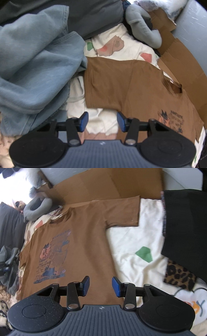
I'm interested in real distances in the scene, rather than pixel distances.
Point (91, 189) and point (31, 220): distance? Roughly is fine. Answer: 54 centimeters
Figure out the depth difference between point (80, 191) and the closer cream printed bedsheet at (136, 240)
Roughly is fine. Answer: 25 centimeters
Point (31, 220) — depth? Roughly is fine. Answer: 59 centimeters
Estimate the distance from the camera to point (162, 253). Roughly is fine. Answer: 22 centimeters
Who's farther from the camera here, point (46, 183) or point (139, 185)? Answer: point (46, 183)
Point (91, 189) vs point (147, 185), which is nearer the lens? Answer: point (147, 185)
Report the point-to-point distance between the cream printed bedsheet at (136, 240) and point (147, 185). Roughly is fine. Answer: 27 centimeters
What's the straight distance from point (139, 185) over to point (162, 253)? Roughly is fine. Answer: 33 centimeters
